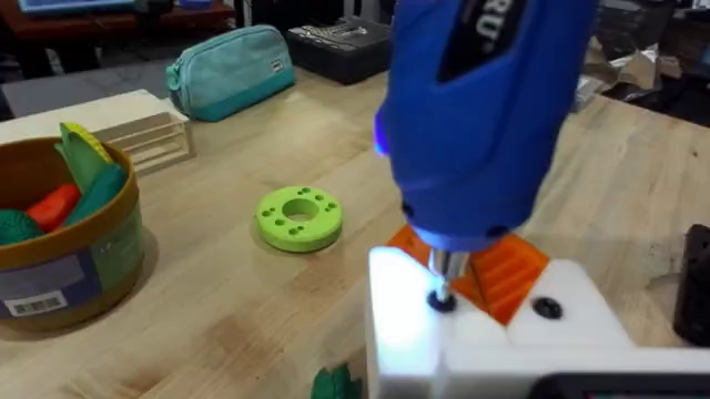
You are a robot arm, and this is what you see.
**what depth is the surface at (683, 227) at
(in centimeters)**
49.3

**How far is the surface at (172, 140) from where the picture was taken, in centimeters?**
48.9

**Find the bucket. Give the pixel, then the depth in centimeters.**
(56, 249), 25.7 cm

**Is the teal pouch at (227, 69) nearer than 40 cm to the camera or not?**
No.

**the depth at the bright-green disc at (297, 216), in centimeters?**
43.3

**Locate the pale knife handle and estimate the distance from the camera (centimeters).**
Not in frame.

